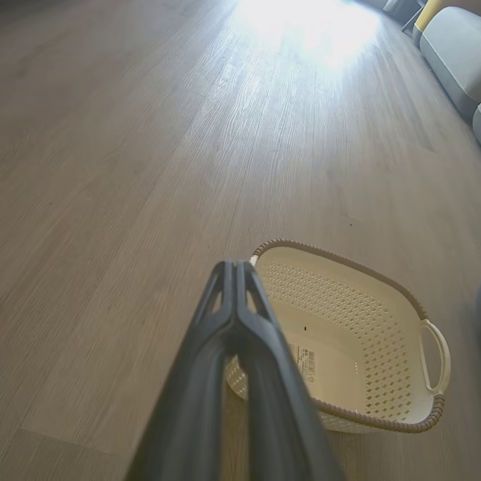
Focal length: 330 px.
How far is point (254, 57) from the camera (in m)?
1.351
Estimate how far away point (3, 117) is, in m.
0.723
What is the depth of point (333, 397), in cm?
52.2
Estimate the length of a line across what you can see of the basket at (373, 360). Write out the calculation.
Actual span ≈ 26.0 cm
Endpoints: (325, 251), (405, 431)
Span in pixels = √((405 - 325)² + (431 - 251)²) = 197 px
